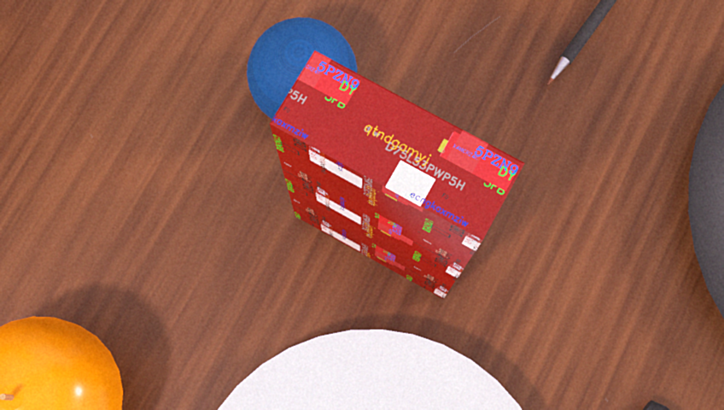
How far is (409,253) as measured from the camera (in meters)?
0.43

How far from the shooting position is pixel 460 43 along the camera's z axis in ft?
1.74

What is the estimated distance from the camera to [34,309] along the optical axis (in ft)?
1.62

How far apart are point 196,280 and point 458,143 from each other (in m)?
0.20

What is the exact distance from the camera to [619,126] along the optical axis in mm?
519

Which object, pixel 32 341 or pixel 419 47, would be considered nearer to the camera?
pixel 32 341

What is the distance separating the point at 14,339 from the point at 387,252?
17.4 cm

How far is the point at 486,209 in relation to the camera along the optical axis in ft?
1.13

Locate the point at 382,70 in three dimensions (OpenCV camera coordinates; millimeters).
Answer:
(11, -74, 526)

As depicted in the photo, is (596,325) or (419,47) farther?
(419,47)

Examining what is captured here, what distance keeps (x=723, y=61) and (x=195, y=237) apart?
303mm

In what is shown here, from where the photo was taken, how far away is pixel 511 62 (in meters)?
0.53

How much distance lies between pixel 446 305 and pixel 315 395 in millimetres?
82

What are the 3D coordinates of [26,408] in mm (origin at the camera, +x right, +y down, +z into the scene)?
(-144, 88, 414)

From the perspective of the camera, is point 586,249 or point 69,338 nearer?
point 69,338

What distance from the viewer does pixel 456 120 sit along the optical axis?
51.9 cm

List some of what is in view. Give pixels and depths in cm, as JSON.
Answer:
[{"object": "box", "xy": [388, 174], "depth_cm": 34.8}]

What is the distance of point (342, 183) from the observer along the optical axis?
378 millimetres
